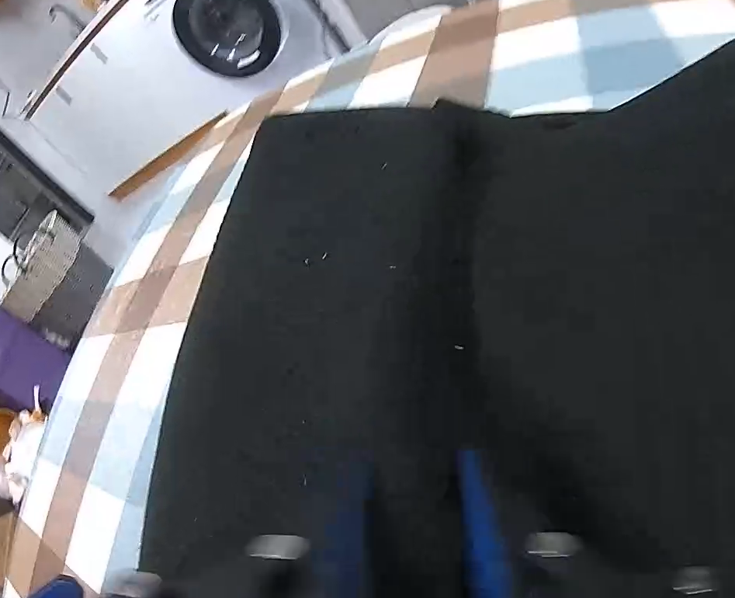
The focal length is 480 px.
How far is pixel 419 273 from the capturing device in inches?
7.31

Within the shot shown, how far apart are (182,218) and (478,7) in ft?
1.140

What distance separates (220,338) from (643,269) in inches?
7.07

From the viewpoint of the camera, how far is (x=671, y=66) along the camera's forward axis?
207 millimetres

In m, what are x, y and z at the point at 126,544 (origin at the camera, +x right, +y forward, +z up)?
(-0.134, 0.208, -0.128)

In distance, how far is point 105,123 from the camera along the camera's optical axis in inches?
75.29

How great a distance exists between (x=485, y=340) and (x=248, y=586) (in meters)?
0.121

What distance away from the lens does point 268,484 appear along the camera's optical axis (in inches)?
6.26

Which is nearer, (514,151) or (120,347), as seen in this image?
(514,151)

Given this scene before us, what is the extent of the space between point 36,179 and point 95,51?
2.391 ft

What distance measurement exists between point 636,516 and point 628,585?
63 mm

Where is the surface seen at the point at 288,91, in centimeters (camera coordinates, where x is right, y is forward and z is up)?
(-9.2, 49.8, 23.6)

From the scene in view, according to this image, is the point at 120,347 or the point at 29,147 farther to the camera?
the point at 29,147

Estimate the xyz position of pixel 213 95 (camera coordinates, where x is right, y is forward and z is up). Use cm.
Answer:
(-65.2, 178.2, 85.3)

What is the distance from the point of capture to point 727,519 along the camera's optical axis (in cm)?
9.6

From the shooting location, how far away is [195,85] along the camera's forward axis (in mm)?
1733

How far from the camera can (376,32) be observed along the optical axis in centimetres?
134.4

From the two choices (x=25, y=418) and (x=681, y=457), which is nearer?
(x=681, y=457)

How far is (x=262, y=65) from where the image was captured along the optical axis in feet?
5.155

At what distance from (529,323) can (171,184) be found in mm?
489

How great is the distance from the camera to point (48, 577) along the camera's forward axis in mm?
232

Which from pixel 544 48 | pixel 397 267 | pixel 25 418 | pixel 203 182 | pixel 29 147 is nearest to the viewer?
pixel 397 267

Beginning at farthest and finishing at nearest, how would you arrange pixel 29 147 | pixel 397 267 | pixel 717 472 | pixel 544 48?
pixel 29 147 → pixel 544 48 → pixel 397 267 → pixel 717 472
